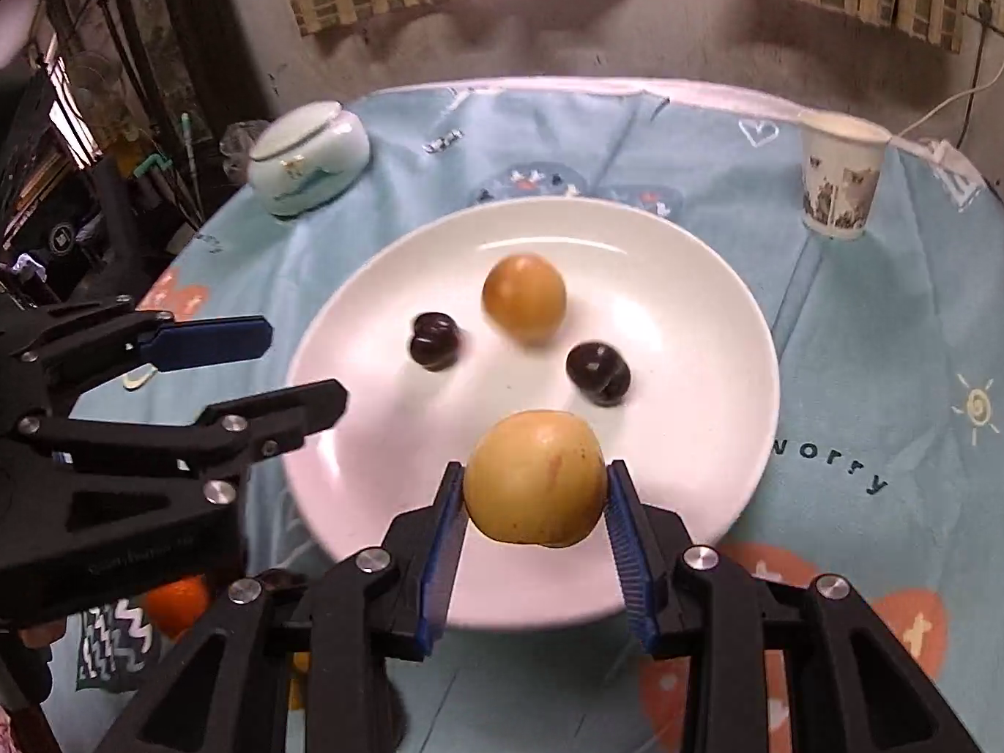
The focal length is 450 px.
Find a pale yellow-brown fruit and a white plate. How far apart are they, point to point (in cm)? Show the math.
Pale yellow-brown fruit: pixel (534, 478), depth ≈ 9.7 cm
White plate: pixel (693, 425), depth ≈ 20.2 cm
Gap across the image ≈ 7.4 cm
Depth gap = 20.2 − 9.7 = 10.5 cm
Distance = √(gap across the image² + depth gap²) = √(7.4² + 10.5²) = 12.8 cm
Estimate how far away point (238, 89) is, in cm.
105.9
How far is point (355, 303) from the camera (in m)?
0.263
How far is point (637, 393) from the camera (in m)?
0.220
